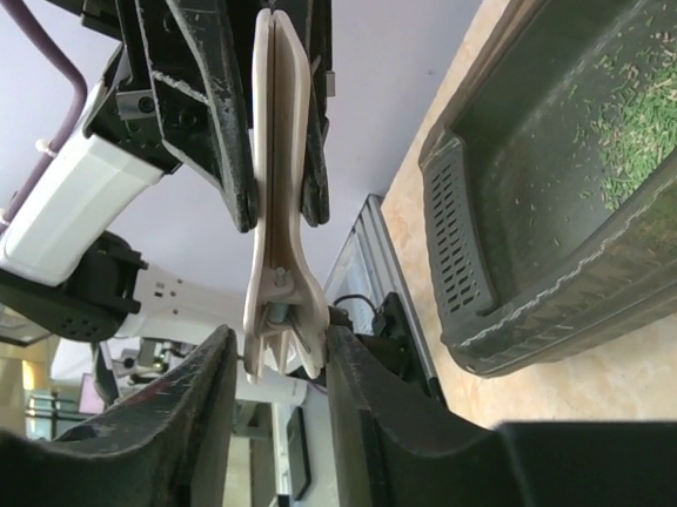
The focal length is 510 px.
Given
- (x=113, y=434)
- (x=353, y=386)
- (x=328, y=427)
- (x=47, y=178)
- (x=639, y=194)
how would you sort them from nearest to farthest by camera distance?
(x=113, y=434)
(x=353, y=386)
(x=639, y=194)
(x=47, y=178)
(x=328, y=427)

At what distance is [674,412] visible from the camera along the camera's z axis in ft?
1.058

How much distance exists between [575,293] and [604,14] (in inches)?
9.81

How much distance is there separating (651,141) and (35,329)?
2.804ft

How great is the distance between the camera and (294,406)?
984mm

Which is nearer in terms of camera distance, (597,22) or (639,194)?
(639,194)

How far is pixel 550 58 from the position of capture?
17.46 inches

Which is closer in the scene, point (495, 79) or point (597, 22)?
point (597, 22)

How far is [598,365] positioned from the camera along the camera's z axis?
37.9 cm

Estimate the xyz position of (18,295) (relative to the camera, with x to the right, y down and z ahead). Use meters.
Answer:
(-0.265, 0.034, 0.398)

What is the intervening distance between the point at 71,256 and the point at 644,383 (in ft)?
1.382

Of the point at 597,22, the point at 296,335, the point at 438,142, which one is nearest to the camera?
the point at 296,335

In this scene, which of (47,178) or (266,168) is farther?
(47,178)

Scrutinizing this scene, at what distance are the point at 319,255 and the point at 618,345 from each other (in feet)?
2.008

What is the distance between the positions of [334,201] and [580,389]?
1.753 ft

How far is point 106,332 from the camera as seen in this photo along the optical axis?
450 mm

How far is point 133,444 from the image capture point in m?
0.060

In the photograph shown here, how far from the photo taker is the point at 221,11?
129 mm

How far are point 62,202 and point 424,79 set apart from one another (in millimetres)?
547

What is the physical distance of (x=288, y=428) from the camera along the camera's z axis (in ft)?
3.250

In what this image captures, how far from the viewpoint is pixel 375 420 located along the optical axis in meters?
0.079

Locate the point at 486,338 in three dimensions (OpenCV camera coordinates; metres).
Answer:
(0.101, 0.059, 0.359)

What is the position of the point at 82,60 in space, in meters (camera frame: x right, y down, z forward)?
(-0.328, -0.248, 0.628)
